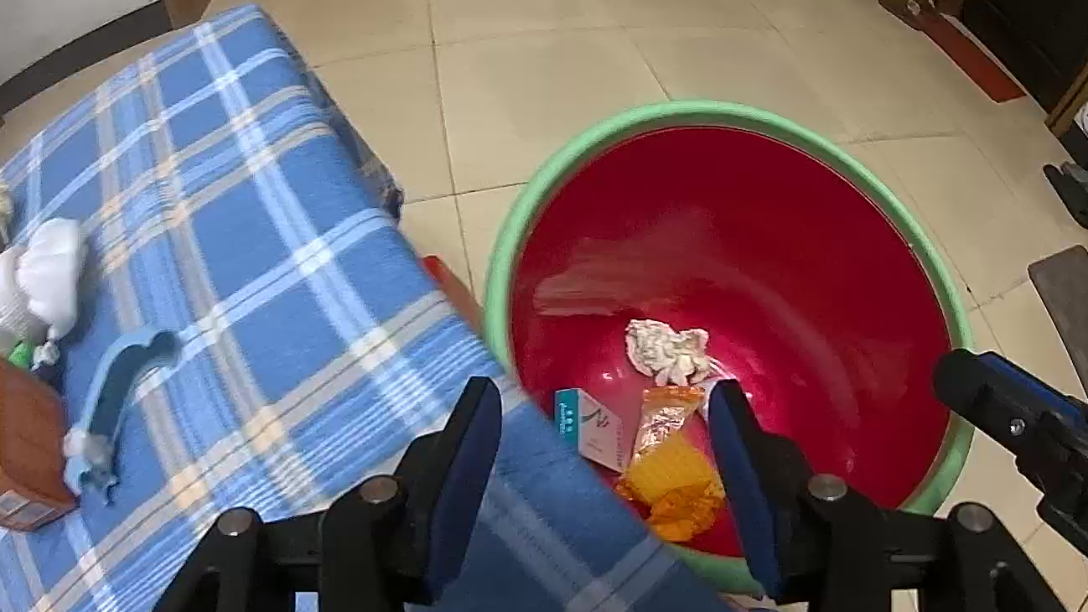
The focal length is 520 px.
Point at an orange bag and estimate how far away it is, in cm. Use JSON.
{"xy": [677, 501], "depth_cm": 34.7}
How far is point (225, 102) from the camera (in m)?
0.206
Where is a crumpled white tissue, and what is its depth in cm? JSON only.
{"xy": [665, 349], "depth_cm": 43.2}
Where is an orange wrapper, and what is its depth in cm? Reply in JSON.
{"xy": [665, 417], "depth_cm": 40.4}
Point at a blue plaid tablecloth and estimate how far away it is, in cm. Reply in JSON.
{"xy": [282, 239], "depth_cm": 16.9}
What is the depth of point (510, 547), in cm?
12.6
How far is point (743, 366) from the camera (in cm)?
43.7
